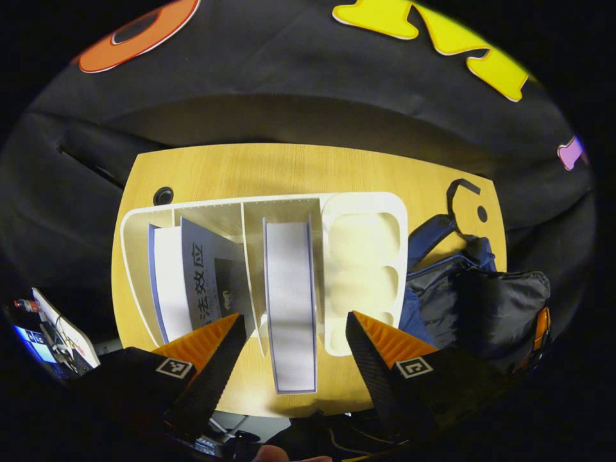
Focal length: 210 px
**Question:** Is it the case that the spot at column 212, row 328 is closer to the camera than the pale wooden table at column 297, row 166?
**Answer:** yes

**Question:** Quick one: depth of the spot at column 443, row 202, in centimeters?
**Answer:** Its depth is about 40.9 cm.

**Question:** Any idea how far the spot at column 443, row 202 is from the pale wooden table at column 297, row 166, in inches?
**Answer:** Roughly 13.9 in.

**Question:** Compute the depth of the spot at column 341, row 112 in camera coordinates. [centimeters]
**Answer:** Looks like 28.5 cm.

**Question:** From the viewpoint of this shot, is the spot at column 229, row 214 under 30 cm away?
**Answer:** yes

